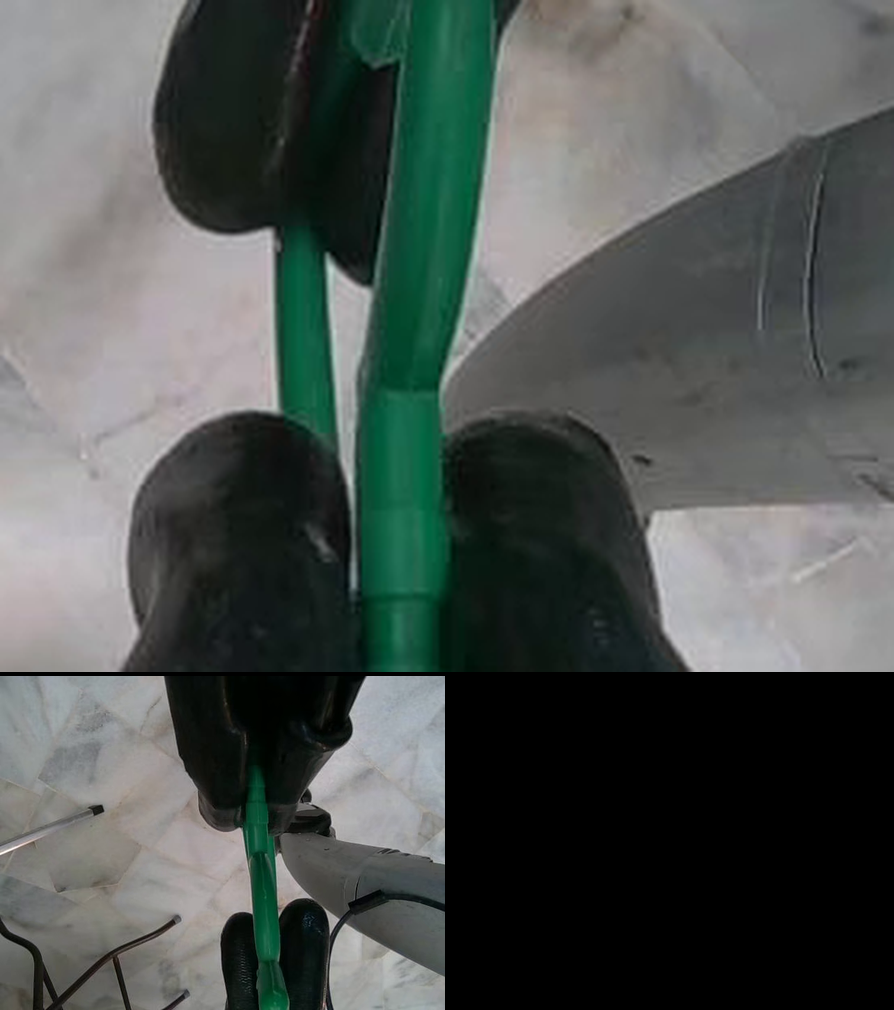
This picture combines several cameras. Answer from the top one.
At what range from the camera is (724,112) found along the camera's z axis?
3.493ft

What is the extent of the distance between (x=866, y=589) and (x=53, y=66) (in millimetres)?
659

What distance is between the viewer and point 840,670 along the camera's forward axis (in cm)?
88.8

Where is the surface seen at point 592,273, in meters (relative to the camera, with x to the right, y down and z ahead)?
(0.035, -0.015, 0.335)

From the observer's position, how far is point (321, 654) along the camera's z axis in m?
0.070

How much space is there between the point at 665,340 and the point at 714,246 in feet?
0.079

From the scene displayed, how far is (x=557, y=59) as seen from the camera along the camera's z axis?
1.025 metres

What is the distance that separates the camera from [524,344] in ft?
1.160

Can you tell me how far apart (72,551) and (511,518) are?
2.341 feet

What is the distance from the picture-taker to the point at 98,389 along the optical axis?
79.3cm

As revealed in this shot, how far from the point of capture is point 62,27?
88.5 cm

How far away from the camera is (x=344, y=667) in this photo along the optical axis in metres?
0.070

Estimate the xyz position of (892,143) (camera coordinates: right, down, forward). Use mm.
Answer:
(86, -37, 271)

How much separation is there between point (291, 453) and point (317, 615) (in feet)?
0.053

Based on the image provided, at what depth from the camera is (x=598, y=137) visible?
1012mm

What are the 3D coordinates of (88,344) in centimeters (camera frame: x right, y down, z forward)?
(-22.7, 0.5, 80.2)
